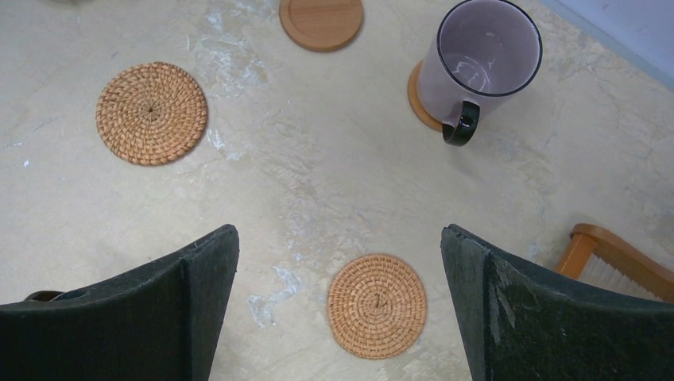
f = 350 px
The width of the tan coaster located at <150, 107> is 10.8 centimeters.
